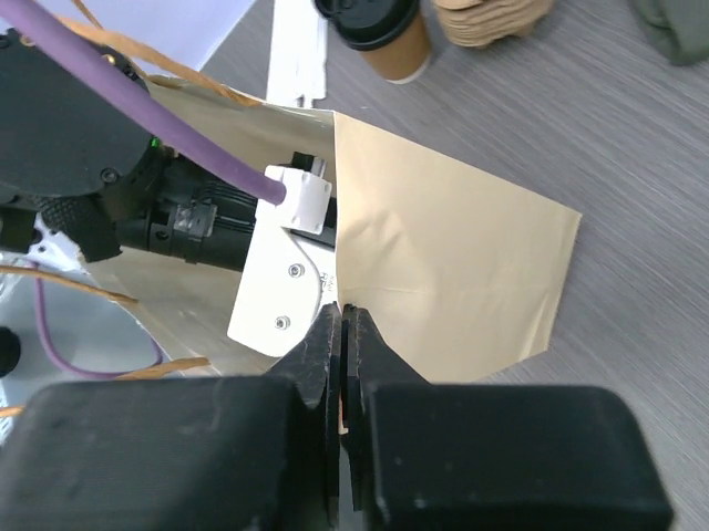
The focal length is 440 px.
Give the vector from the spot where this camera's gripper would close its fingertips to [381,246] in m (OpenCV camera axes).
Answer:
(0.012, -0.025, 0.007)

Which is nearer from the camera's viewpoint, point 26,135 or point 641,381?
point 26,135

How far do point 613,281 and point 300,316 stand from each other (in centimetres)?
32.1

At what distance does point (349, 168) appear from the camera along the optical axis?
14.0 centimetres

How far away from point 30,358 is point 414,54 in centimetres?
73.4

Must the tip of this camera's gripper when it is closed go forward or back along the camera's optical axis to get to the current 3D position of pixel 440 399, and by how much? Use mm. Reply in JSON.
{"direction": "back", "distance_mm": 115}

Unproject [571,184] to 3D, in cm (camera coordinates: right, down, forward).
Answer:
(19.6, -7.4, 39.3)

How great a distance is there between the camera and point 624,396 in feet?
1.14

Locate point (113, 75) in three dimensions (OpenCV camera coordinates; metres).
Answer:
(-0.057, -0.044, 0.100)

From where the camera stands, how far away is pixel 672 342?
0.34m

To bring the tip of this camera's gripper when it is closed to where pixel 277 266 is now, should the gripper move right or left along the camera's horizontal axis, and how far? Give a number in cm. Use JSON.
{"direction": "left", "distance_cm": 2.5}

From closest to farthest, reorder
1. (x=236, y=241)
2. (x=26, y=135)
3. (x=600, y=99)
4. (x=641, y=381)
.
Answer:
(x=26, y=135)
(x=236, y=241)
(x=641, y=381)
(x=600, y=99)

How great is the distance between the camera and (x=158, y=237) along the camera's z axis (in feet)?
0.70

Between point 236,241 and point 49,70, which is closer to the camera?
point 49,70

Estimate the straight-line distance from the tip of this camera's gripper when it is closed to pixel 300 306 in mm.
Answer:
17

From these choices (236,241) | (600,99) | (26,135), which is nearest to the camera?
(26,135)

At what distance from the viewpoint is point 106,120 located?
0.472 feet

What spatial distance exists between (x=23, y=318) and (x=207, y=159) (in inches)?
31.47

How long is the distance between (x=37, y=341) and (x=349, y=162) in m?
0.77

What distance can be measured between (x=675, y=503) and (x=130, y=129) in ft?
1.40

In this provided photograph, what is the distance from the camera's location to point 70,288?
67.9cm

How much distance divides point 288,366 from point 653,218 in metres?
0.38

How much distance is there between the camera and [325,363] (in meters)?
0.09

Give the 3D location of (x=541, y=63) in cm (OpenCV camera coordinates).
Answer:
(18.2, -19.9, 42.3)

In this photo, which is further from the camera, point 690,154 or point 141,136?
point 690,154

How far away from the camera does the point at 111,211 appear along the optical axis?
16.5cm

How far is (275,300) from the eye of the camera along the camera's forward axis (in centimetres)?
15.5
